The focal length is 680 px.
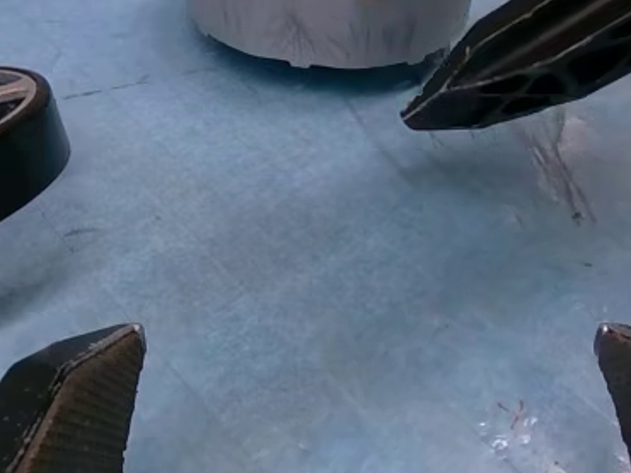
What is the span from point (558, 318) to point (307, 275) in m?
0.055

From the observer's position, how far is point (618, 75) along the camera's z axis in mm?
146

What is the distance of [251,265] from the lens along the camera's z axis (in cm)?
15.1

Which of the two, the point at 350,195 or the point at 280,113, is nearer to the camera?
the point at 350,195

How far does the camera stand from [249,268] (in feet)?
0.494

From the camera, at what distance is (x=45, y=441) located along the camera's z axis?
2.62 inches

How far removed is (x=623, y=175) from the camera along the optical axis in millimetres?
181

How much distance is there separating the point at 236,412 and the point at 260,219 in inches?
2.10

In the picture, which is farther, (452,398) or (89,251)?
(89,251)

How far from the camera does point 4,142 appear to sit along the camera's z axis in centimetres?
13.0

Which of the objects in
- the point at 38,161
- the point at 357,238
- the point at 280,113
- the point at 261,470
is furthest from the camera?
the point at 280,113

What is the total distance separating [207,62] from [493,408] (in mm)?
141

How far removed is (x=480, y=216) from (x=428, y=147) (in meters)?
0.029

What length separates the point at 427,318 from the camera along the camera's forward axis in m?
0.142

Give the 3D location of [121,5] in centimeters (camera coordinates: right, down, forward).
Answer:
(-6.7, -8.0, 23.8)

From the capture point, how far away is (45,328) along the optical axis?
137 mm

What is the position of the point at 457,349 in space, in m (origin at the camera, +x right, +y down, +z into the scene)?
(0.029, 0.023, 0.137)

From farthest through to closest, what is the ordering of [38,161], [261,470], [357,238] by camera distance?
[357,238] > [38,161] > [261,470]

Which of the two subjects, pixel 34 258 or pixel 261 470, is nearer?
pixel 261 470

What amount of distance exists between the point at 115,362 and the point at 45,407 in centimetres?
2.3

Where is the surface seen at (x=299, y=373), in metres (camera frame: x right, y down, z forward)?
(-0.003, 0.027, 0.131)

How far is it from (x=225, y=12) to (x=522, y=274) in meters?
0.114

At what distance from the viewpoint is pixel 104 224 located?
6.31 inches
